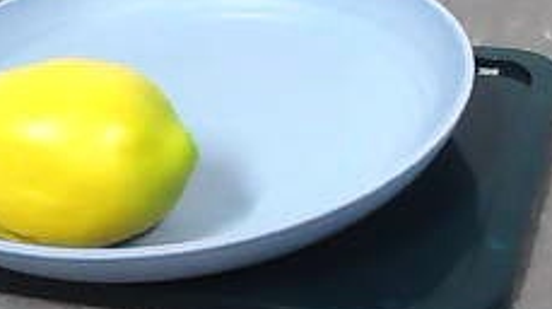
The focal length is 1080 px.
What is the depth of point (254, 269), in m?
0.323
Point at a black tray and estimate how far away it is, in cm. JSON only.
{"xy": [439, 257], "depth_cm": 32.7}
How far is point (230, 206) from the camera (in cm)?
34.6
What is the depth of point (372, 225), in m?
0.340
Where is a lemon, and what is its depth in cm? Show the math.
Position in the image: (68, 153)
Edge pixels: (60, 59), (60, 245)
Size in the image = 245 - 59 = 186 px
True size: about 5.5 cm
Distance from the camera = focal length * true size / size in the image = 1080 * 5.5 / 186 = 31.9 cm
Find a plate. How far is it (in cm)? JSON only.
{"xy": [314, 76], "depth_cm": 40.5}
